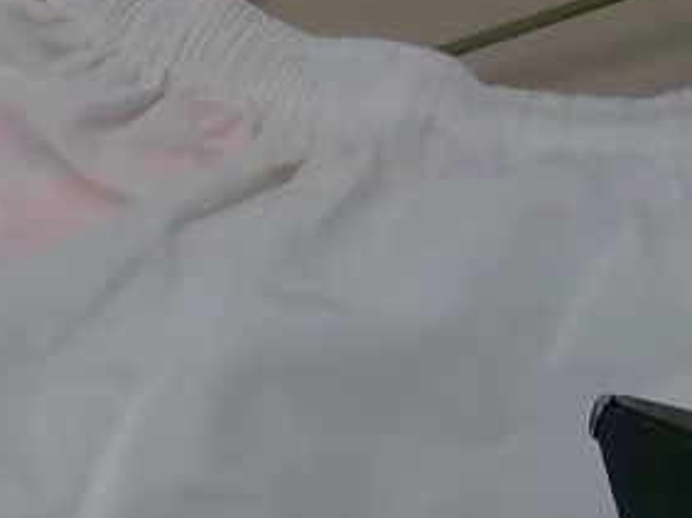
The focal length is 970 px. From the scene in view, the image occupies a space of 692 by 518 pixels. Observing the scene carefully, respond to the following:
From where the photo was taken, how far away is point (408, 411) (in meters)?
0.20

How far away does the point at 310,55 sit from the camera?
10.77 inches

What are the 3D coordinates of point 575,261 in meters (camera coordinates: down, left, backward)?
(0.001, -0.051, -0.230)

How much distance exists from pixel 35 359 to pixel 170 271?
0.04 meters

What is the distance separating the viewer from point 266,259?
22.3cm

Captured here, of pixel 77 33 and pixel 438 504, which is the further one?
pixel 77 33

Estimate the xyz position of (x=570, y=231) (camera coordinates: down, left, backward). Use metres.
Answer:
(-0.005, -0.050, -0.236)

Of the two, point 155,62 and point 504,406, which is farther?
point 155,62

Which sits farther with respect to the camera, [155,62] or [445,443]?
[155,62]

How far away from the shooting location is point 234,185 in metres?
0.24

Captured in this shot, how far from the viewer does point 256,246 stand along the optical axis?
225mm

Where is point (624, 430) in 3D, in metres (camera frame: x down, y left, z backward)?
(0.018, -0.028, -0.104)

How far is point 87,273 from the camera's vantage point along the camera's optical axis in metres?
0.22

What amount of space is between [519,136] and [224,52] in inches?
3.22

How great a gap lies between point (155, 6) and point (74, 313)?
0.359 ft

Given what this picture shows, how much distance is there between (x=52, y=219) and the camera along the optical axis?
23.6 centimetres

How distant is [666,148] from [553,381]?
0.08 m

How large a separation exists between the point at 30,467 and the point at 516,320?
0.11m

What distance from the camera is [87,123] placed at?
26.1 centimetres

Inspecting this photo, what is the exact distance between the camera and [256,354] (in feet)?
0.68

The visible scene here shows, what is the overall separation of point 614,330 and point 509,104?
72 mm
